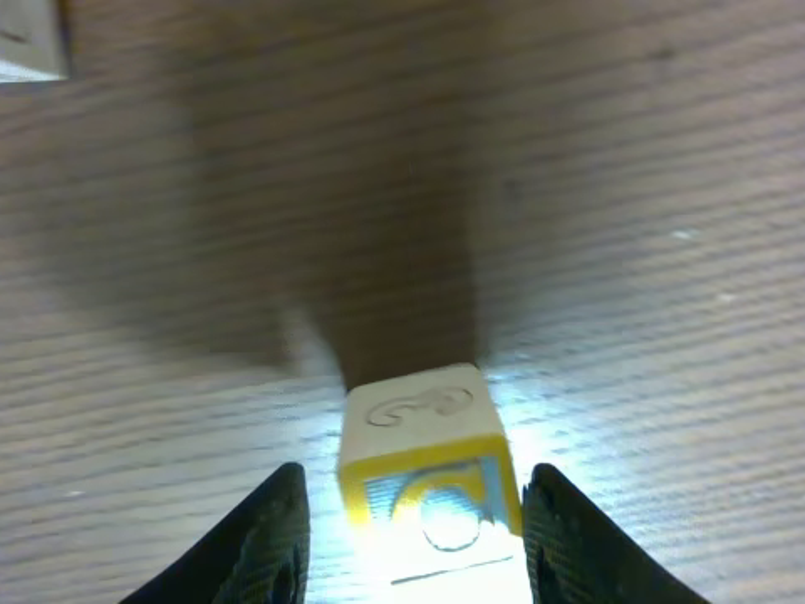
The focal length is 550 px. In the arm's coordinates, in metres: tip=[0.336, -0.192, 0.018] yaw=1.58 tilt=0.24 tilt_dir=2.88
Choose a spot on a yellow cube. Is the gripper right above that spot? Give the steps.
Yellow cube: at (430, 487)
Where the gripper would land: (406, 495)
Offset right in the picture ≈ 0.004 m
Offset up in the picture ≈ 0.005 m
Picture right, in the arm's axes = (cos(yaw), sin(yaw)) = (cos(1.58), sin(1.58)) = (-0.009, 1.000)
Picture up, in the arm's axes = (-sin(yaw), cos(yaw)) = (-1.000, -0.009)
Move = offset right * picture right + offset up * picture up = 0.004 * (-0.009, 1.000) + 0.005 * (-1.000, -0.009) = (-0.005, 0.004) m
Goal = tip + move = (0.336, -0.192) + (-0.005, 0.004) = (0.331, -0.188) m
Distance to move = sqrt((-0.005)^2 + 0.004^2) = 0.006 m
Lined up (within 0.02 m)? 0.006 < 0.02, so yes
